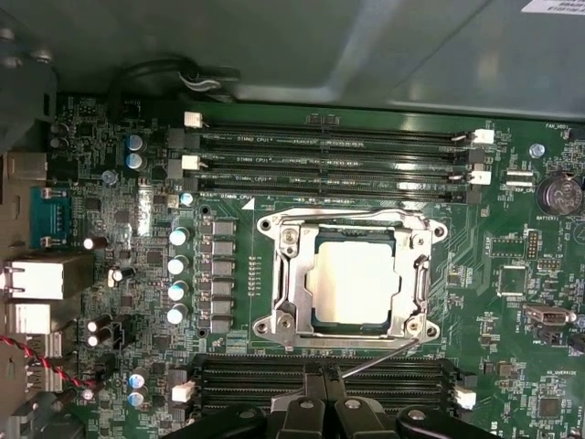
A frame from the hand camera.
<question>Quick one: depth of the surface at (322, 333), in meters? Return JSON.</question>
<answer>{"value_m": 0.194}</answer>
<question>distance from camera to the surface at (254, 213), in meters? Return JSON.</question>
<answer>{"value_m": 0.192}</answer>
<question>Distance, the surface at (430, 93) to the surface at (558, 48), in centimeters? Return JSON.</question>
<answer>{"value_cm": 5.7}</answer>
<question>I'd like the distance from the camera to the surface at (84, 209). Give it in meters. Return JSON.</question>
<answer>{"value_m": 0.188}</answer>
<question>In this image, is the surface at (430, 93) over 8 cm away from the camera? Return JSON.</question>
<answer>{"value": true}</answer>
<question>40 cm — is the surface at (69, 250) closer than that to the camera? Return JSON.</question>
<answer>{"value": true}</answer>
